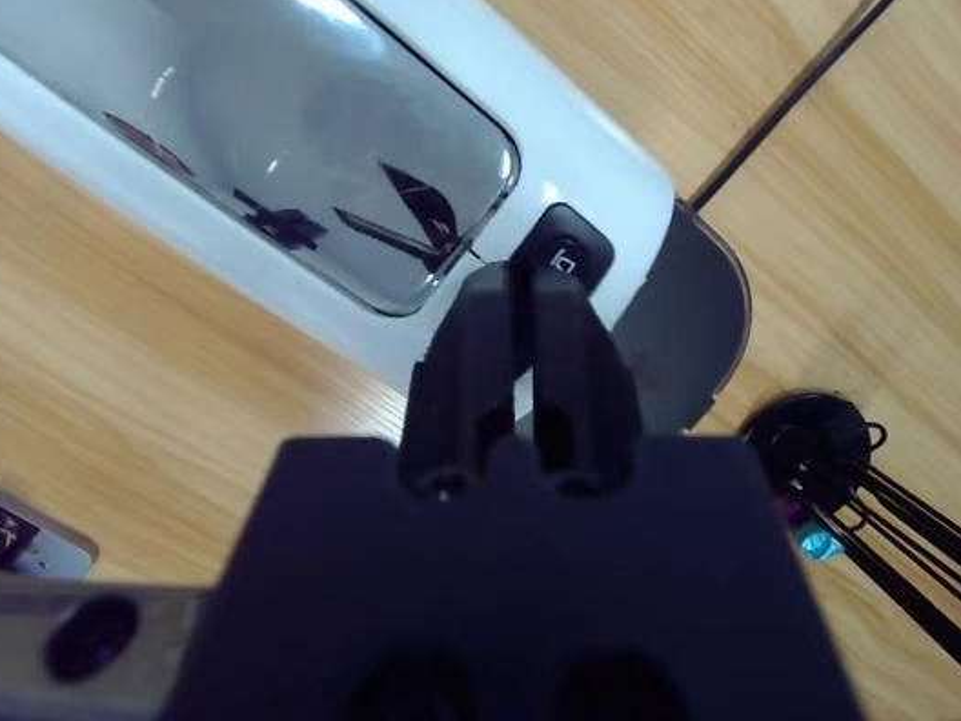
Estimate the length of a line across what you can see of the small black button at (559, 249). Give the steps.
Real size ≈ 2.0 cm
Edges: (532, 229), (599, 279)
Size in pixels = √((599 − 532)² + (279 − 229)²) = 84 px
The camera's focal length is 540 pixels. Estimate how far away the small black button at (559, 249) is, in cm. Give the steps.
Distance = focal length × real size ÷ size in pixels = 540 × 2.0 ÷ 84 = 12.9 cm
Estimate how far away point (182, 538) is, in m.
0.362
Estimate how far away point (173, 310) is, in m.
0.326
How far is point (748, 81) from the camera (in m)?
0.337
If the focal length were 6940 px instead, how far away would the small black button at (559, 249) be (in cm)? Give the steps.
Distance = focal length × real size ÷ size in pixels = 6940 × 2.0 ÷ 84 = 165.2 cm
